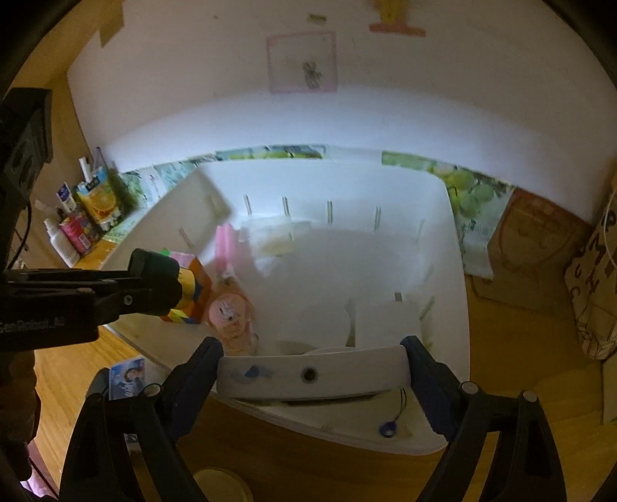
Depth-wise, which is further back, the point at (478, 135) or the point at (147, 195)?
The point at (147, 195).
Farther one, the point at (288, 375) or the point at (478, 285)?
The point at (478, 285).
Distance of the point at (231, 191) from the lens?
30.5 cm.
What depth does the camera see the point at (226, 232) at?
27.4 cm.
